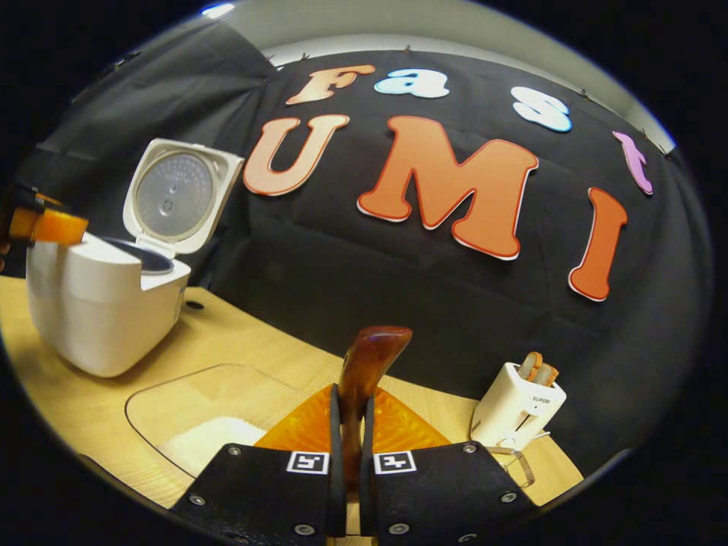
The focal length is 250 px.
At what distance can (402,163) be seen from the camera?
1.645 feet

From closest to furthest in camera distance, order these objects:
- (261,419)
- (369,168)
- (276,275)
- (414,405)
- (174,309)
(261,419), (174,309), (414,405), (369,168), (276,275)

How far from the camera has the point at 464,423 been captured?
1.251 ft

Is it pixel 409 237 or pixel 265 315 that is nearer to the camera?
pixel 409 237

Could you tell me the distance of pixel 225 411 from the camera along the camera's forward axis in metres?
0.242

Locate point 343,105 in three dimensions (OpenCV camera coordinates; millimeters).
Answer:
(-48, -551, 544)

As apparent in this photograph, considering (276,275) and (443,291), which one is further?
(276,275)

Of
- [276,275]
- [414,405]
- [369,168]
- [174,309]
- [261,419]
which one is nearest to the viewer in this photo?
[261,419]

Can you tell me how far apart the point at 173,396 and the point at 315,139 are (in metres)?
0.702

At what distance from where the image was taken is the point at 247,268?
2.027 feet

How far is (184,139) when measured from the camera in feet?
2.081

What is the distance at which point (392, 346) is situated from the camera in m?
0.101

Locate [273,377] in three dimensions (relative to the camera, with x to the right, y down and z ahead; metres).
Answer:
(-0.164, 0.218, 0.386)

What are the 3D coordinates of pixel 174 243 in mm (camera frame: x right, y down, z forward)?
(-366, -68, 362)

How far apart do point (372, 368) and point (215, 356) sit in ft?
1.340

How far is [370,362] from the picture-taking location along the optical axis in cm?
10.1

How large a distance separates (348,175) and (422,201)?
18.8 cm

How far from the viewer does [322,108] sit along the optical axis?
0.560 m

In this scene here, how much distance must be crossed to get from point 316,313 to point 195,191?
16.57 inches

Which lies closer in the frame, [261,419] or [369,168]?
[261,419]

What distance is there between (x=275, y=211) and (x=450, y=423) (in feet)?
2.265

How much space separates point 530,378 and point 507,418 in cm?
10.7

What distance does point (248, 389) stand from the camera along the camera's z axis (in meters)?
0.317
